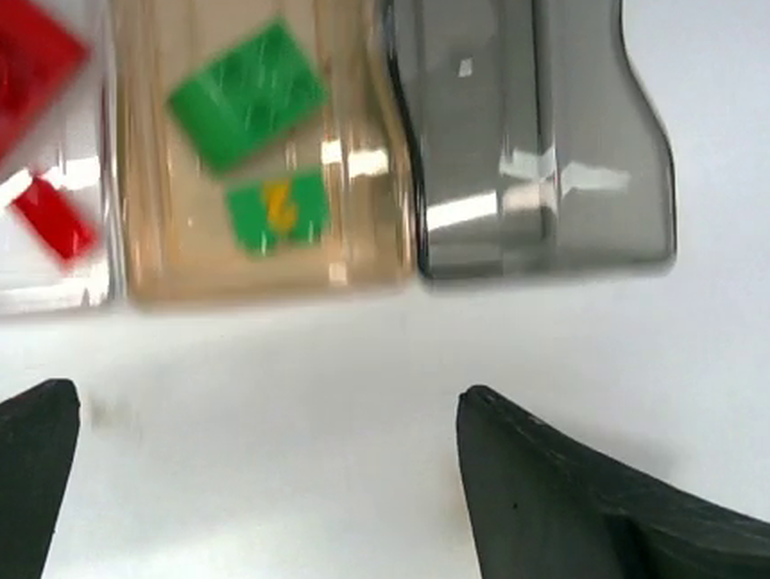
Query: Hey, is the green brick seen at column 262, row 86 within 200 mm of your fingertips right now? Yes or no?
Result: Yes
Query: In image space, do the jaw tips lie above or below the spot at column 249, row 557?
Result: Above
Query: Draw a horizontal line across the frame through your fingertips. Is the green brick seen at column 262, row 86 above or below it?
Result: Above
